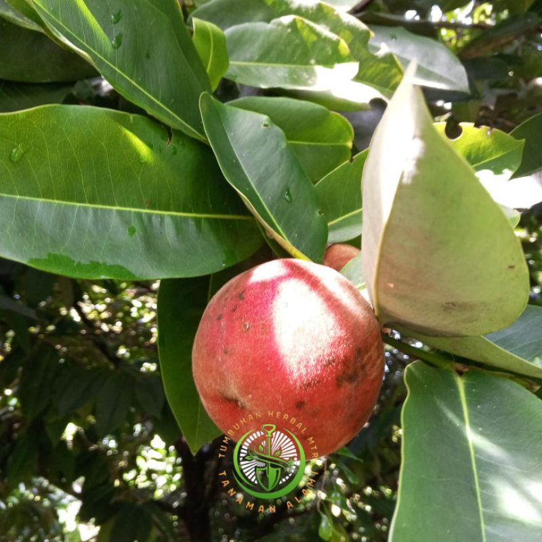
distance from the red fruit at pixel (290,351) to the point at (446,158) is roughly 4 inches
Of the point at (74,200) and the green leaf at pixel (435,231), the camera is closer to the green leaf at pixel (435,231).
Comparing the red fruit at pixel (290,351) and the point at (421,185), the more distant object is the red fruit at pixel (290,351).
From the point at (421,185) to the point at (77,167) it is 6 inches.
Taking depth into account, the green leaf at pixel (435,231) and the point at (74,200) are 6 inches apart.
